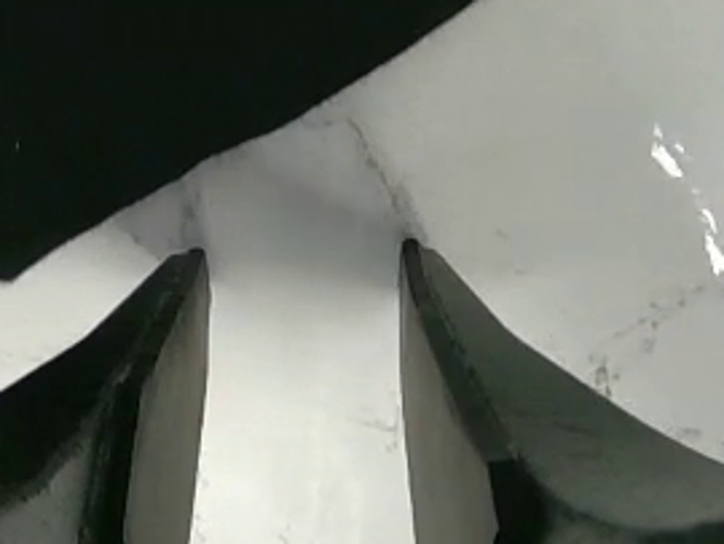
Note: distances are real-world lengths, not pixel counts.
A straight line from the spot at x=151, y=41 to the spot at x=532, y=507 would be 0.08 m long.
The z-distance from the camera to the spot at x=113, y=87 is 0.13 m.
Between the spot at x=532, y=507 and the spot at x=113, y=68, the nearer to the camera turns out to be the spot at x=532, y=507.
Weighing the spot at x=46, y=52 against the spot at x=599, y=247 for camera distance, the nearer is the spot at x=46, y=52.
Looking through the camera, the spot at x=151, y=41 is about 0.12 m away.
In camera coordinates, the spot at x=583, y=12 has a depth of 0.12 m.
